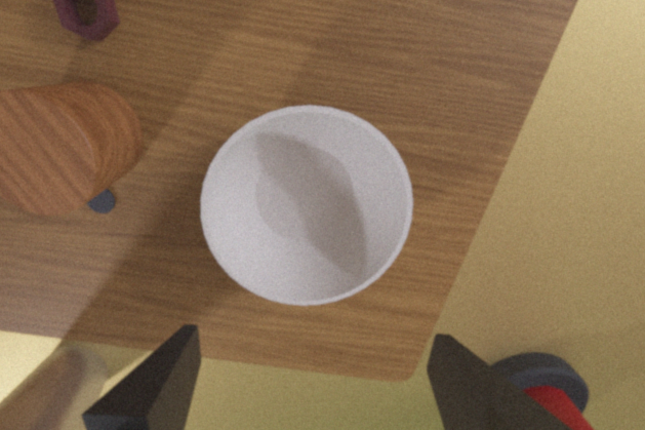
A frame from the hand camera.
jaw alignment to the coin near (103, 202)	136 millimeters to the left / 11 millimeters up.
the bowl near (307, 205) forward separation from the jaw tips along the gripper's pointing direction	128 millimeters.
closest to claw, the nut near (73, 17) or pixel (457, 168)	Pixel (457, 168).
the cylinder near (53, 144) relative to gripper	118 millimeters to the left / 60 millimeters up / 65 millimeters forward.
